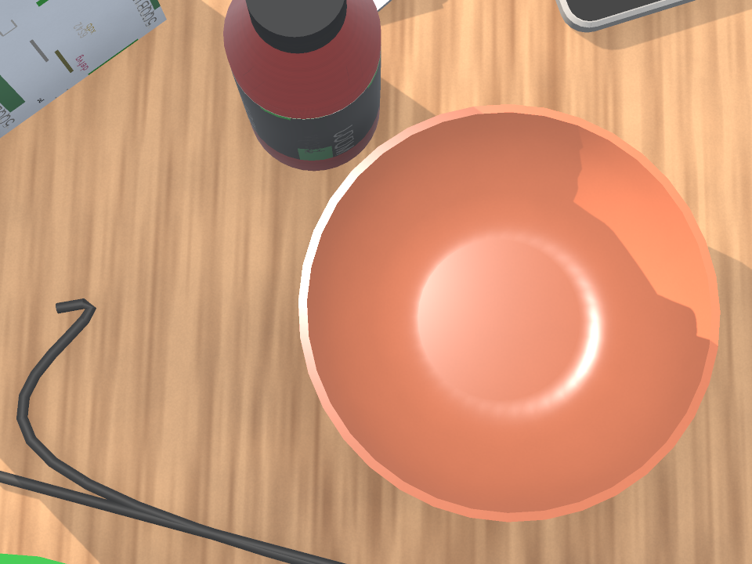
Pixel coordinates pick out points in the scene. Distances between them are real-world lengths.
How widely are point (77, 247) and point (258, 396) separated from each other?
0.090m

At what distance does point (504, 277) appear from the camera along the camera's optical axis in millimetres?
417

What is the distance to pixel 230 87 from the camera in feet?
1.421

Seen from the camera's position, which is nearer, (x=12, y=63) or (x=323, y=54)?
(x=323, y=54)

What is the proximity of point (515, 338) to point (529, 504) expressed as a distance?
6.6 centimetres

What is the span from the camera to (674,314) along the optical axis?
39.7cm

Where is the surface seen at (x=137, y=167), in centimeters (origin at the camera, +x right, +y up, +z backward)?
(-9.3, 4.5, -42.8)

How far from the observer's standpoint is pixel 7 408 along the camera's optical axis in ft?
1.352

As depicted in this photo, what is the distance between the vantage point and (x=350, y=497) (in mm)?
407

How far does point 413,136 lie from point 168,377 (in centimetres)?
12.8

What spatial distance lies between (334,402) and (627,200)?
0.426 feet

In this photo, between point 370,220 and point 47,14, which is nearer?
point 47,14

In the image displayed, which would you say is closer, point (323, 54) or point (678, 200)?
point (323, 54)

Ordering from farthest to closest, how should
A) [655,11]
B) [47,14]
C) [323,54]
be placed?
[655,11]
[47,14]
[323,54]

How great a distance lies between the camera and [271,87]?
0.349 metres

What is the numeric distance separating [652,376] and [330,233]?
127 mm

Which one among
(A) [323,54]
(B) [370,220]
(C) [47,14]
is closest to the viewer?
(A) [323,54]

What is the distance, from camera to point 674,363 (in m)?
0.392

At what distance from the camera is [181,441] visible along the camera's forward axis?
0.410 metres

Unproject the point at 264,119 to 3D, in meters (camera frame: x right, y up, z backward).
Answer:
(-0.038, 0.056, -0.378)

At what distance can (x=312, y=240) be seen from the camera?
38.6cm

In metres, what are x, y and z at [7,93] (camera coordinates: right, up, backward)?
(-0.135, 0.069, -0.403)

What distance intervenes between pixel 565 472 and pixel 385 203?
116mm
